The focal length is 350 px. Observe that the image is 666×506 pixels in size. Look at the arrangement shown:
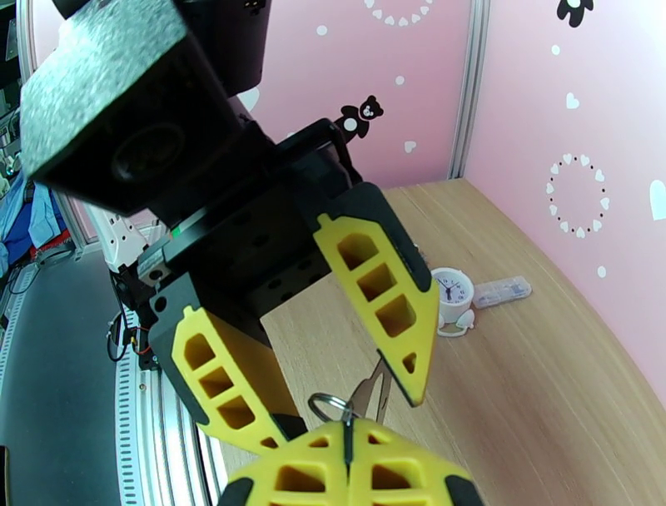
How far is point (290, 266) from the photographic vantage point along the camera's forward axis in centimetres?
14.8

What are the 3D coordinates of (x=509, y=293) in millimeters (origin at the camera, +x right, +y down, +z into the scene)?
(292, 56, 577)

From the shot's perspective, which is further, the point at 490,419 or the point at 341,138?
the point at 490,419

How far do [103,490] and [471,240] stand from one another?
0.80 m

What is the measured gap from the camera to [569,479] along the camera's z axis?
1.074 ft

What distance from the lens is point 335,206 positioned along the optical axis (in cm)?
11.2

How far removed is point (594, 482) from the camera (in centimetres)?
31.3

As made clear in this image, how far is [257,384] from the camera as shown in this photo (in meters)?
0.11

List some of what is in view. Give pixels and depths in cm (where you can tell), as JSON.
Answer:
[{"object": "clear case", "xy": [500, 289]}, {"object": "table", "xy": [516, 391], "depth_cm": 44.6}]

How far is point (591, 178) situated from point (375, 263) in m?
0.65

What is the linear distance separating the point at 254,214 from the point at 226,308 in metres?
0.04

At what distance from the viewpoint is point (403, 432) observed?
16.12 inches

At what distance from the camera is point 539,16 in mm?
508

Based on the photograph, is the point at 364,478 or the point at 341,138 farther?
the point at 341,138

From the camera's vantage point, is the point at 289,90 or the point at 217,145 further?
the point at 289,90

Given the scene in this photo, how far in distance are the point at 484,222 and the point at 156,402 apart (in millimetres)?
739

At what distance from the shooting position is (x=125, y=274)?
40.0 cm

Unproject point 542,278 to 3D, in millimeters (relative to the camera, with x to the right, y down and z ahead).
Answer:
(396, 33, 624)
